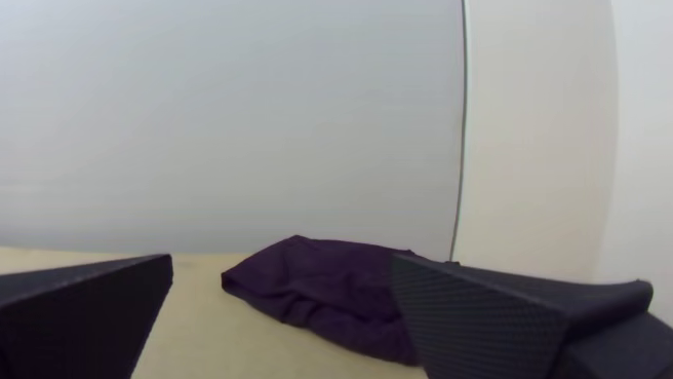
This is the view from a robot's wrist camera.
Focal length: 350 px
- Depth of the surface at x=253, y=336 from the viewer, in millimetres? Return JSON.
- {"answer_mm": 333}
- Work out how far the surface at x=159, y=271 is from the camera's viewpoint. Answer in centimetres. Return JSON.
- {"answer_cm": 9.0}
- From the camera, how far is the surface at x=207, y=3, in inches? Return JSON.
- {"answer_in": 20.5}
